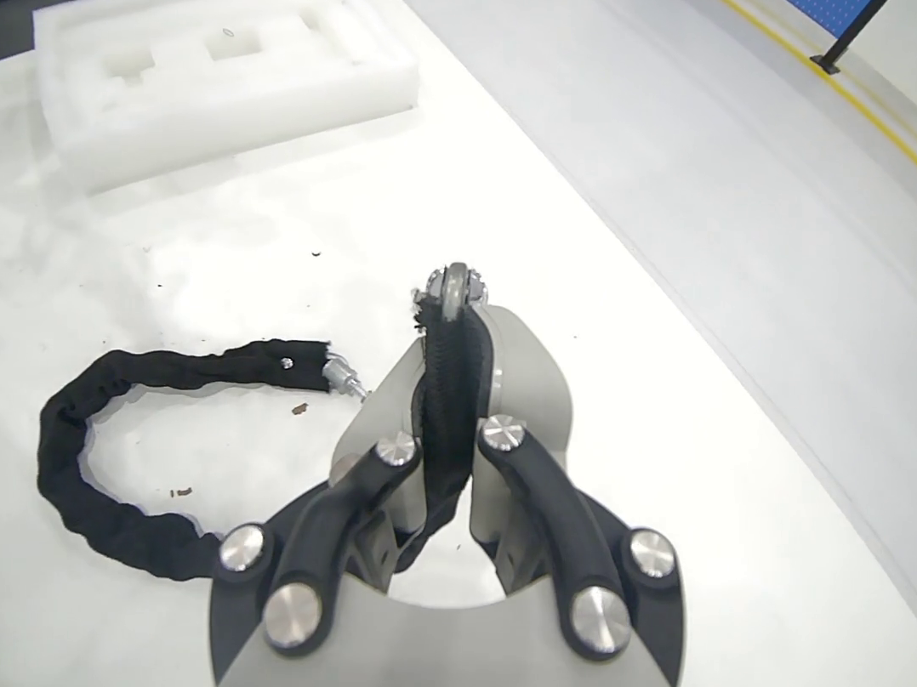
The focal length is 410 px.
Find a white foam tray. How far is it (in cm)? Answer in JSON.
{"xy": [167, 74], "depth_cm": 32.8}
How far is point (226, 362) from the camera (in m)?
0.260
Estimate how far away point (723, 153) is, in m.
1.405
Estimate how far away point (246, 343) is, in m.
0.281
